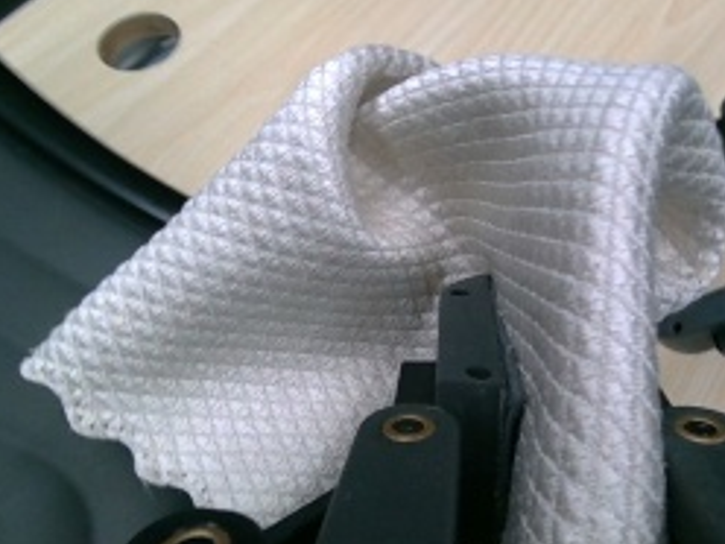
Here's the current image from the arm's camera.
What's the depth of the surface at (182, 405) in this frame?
134 millimetres
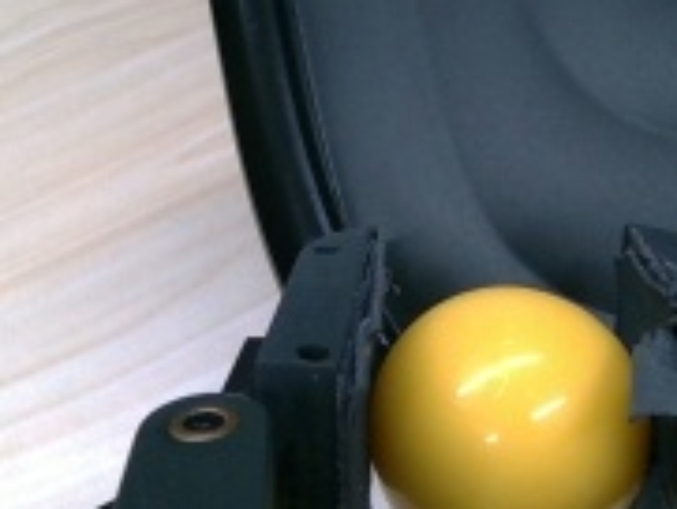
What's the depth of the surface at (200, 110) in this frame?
312 millimetres
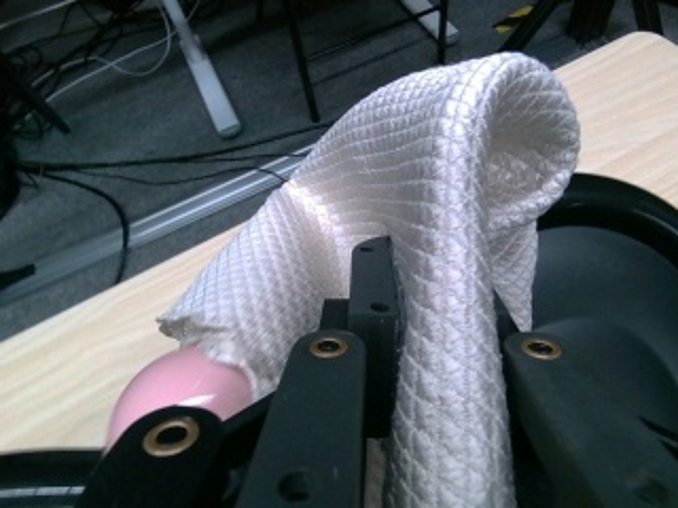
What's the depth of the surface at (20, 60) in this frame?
1715 millimetres
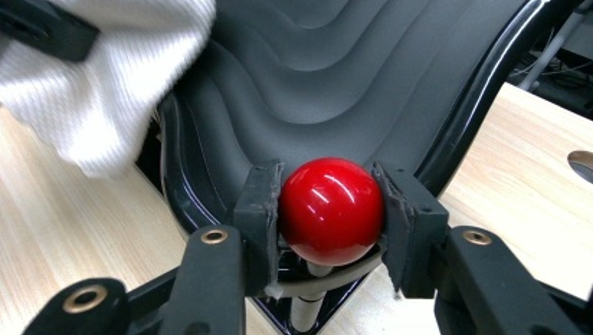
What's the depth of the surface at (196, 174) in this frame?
128 millimetres
